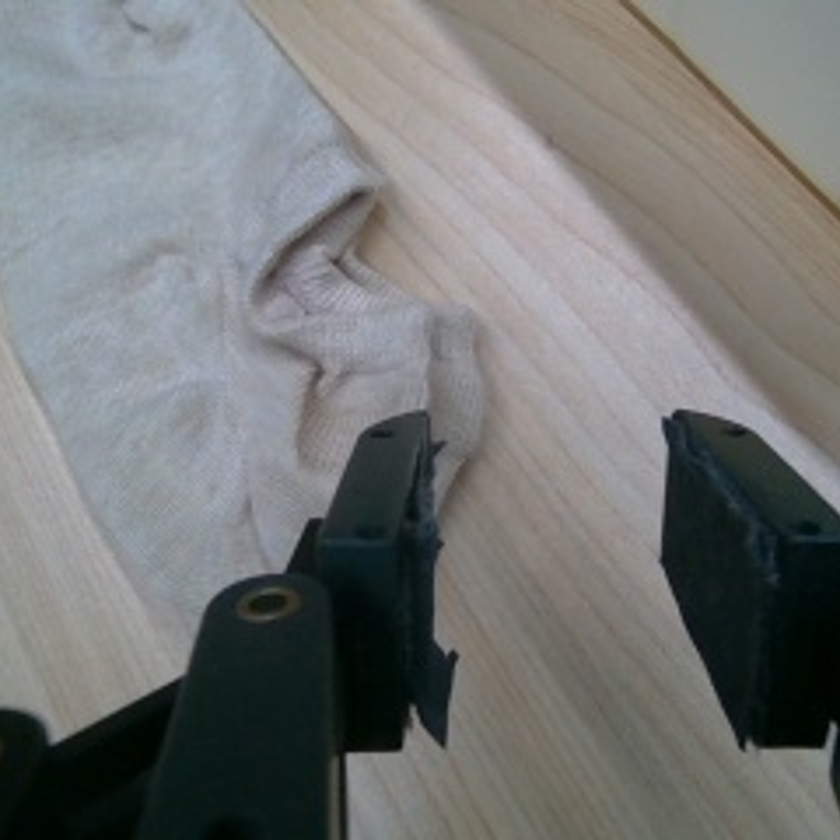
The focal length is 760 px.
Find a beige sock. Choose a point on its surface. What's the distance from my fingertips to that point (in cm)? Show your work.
Where the fingertips would meet: pixel (545, 464), depth ≈ 11.2 cm
Beige sock: pixel (169, 183), depth ≈ 18.0 cm
Ahead = object depth - fingertip depth = 18.0 - 11.2 = 6.8 cm
Right of the fingertips ≈ -8.4 cm
Down from the fingertips ≈ -6.2 cm
Distance = √(ahead² + right² + down²) = √(6.8² + (-8.4)² + (-6.2)²) = 12.5 cm
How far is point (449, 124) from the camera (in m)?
0.182
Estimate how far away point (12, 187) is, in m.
0.181
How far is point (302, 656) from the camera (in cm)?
6.2
